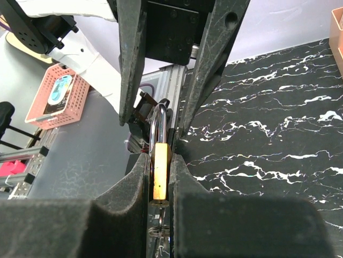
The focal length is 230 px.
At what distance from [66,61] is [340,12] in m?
0.607

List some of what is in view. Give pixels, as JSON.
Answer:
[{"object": "shackle", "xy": [158, 120]}]

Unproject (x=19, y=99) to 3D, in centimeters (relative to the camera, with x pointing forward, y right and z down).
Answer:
(230.6, -150.3, -29.4)

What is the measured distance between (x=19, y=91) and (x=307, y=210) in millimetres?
2777

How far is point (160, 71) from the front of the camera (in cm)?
84.3

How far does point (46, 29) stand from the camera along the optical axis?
40.0 cm

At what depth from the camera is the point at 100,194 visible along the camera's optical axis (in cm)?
61.9

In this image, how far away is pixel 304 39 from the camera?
2.097 ft

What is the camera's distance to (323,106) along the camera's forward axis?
0.497 metres

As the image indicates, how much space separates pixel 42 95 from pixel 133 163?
58.6 centimetres

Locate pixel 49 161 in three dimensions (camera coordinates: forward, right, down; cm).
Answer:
(80.3, -42.1, 11.4)

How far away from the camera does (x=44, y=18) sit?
1.303 feet

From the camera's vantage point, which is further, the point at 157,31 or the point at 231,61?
the point at 231,61

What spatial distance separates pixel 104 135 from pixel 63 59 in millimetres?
354

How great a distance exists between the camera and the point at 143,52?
16.1 centimetres

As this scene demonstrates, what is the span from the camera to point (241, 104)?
597 millimetres

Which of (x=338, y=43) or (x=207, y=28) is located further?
(x=338, y=43)

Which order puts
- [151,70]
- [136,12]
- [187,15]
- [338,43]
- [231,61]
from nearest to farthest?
[136,12] → [187,15] → [338,43] → [231,61] → [151,70]
